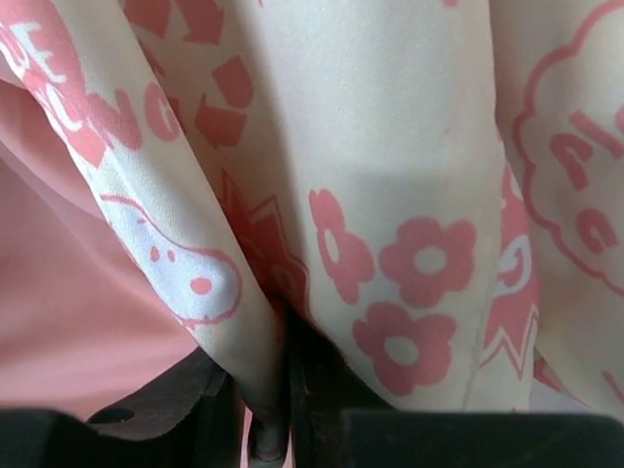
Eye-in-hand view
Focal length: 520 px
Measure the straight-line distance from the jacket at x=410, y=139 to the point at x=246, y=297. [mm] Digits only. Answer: 45
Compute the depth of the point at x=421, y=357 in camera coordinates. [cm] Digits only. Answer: 10.2
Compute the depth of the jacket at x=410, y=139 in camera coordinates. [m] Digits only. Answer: 0.087
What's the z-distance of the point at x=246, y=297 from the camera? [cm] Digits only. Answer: 10.4
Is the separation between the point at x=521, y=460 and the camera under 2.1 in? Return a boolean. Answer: True
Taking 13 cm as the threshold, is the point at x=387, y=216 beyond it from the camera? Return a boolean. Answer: False
